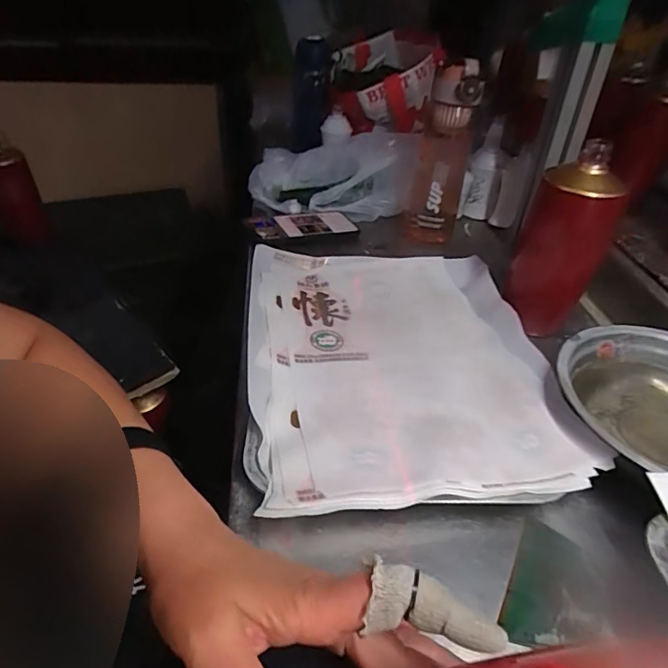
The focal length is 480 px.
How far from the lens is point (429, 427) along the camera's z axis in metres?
0.41

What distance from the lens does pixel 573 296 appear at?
0.56 m

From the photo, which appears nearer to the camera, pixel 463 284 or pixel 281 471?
pixel 281 471

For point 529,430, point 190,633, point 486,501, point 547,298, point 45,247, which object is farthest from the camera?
point 45,247

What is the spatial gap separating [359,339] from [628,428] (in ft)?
0.86

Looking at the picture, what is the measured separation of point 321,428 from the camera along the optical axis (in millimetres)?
406

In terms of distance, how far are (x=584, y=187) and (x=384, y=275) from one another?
236 millimetres

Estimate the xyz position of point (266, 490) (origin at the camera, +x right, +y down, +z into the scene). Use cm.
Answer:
(-4.8, 11.1, 34.4)

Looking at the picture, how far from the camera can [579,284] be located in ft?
1.80

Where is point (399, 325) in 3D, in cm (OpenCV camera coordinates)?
(7.2, -0.9, 53.3)

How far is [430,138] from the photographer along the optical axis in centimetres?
68.8

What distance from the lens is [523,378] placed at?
0.45 metres

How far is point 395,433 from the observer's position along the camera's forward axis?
1.327ft

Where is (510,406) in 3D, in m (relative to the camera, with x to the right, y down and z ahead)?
(0.157, 0.065, 0.430)

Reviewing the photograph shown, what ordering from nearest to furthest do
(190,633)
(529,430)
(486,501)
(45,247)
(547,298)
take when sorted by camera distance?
1. (190,633)
2. (486,501)
3. (529,430)
4. (547,298)
5. (45,247)

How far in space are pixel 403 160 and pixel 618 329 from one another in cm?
37.6

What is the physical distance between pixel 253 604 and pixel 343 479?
0.15 m

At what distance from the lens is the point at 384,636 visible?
22.4 cm

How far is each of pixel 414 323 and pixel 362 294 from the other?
7.2 centimetres

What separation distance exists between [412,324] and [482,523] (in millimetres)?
232

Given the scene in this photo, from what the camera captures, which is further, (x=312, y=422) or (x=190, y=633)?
(x=312, y=422)

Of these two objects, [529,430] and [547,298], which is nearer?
[529,430]

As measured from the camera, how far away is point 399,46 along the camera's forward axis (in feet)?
2.40
